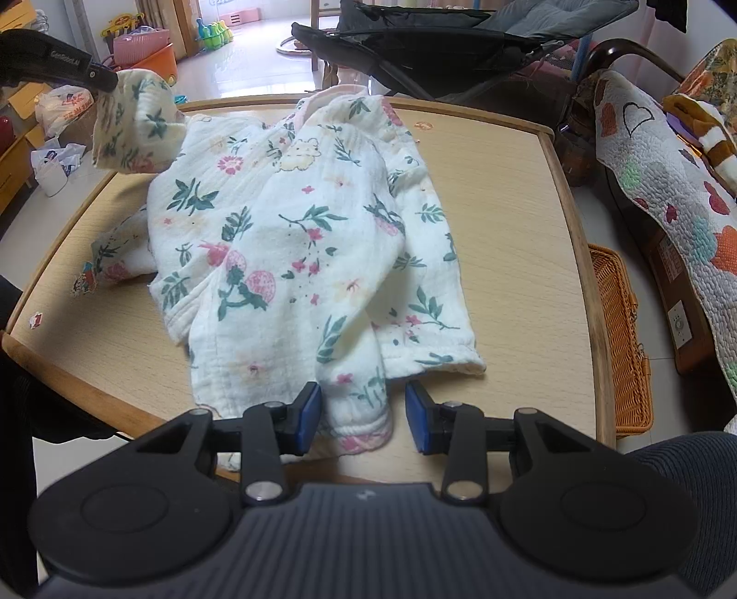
Prompt: At what distance from the camera does the white floral garment seen at (295, 231) appear? In inches, please. Digits only.
Response: 6

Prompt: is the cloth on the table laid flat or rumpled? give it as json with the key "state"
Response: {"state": "rumpled"}

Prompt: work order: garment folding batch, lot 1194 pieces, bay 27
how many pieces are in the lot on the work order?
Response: the lot is 1194 pieces.

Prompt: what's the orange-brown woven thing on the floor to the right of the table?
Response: it's a wicker basket.

Prompt: Depth estimate for the wicker basket seen at (622, 341), please. In inches, please. Digits only.
Response: 21

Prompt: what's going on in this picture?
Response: a white floral garment is spread out on a wooden table in a cluttered room, with a black gripper in front and another gripper at the upper left holding up part of the cloth.

